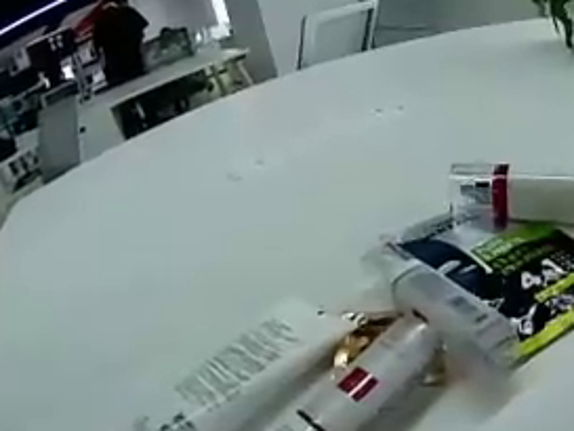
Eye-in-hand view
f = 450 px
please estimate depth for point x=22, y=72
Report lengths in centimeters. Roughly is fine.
About 443 cm
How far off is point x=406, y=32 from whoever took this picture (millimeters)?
About 3325 mm
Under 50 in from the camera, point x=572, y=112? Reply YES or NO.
YES
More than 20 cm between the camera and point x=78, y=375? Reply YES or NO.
YES
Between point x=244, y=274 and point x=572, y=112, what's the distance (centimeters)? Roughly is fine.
About 47 cm
